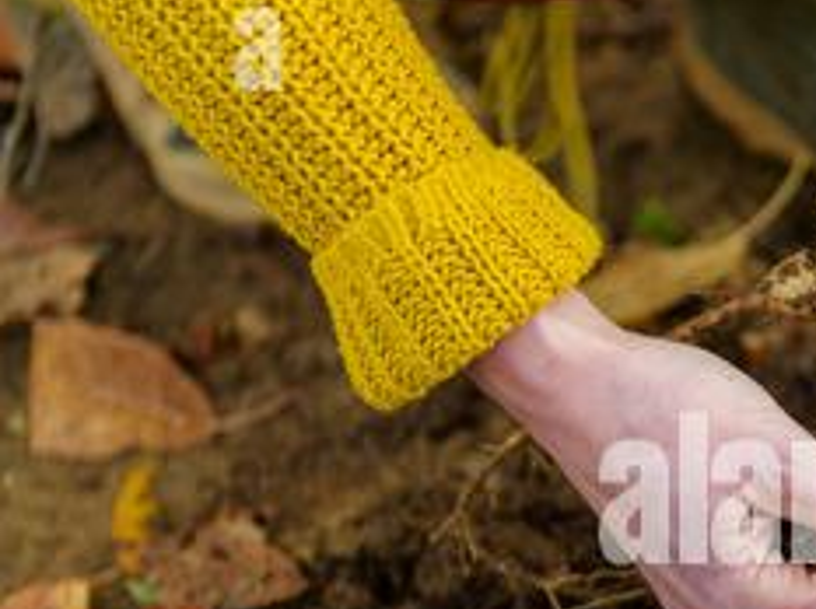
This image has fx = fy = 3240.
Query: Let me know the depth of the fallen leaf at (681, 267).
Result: Around 104.9 cm.
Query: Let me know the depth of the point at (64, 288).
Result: Around 108.3 cm.
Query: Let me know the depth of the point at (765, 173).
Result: Around 111.5 cm.
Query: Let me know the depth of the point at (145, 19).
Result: Around 78.4 cm.
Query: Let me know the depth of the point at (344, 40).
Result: Around 79.0 cm.
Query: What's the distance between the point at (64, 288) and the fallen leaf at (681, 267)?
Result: About 21.0 cm, straight-line.
